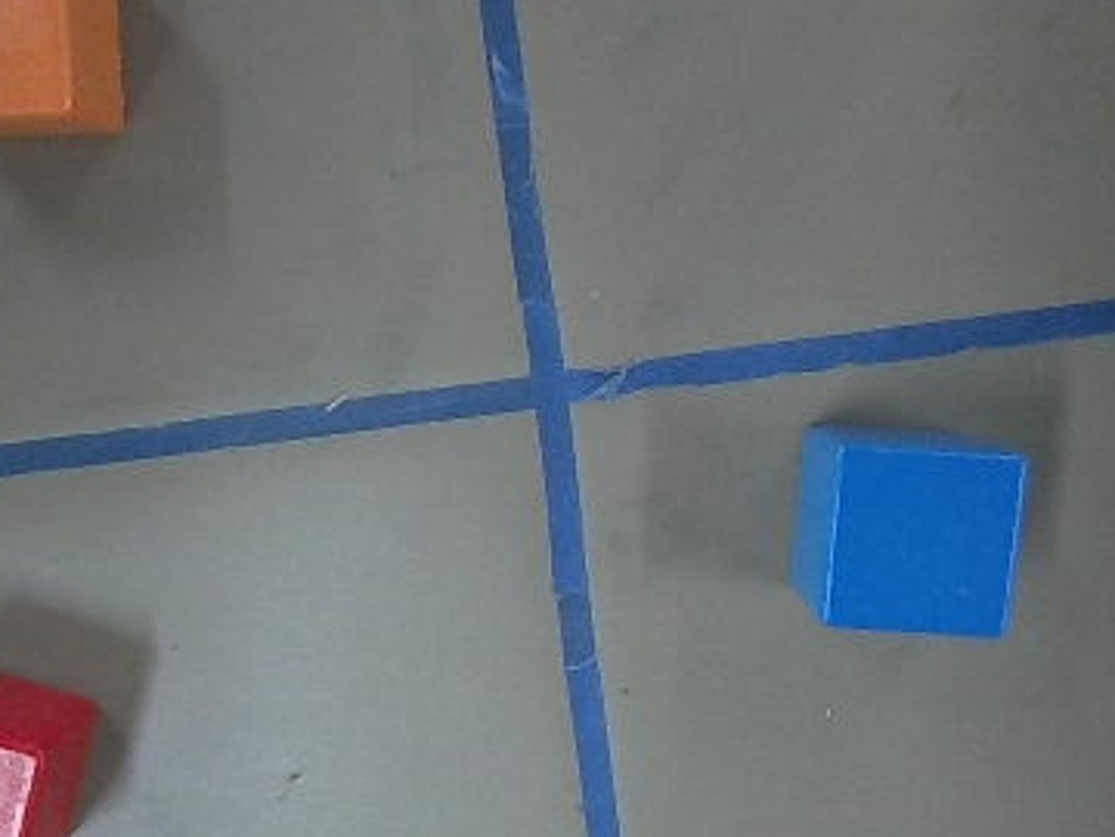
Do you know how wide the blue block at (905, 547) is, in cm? 5.7 centimeters.
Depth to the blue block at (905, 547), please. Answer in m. 0.372 meters.
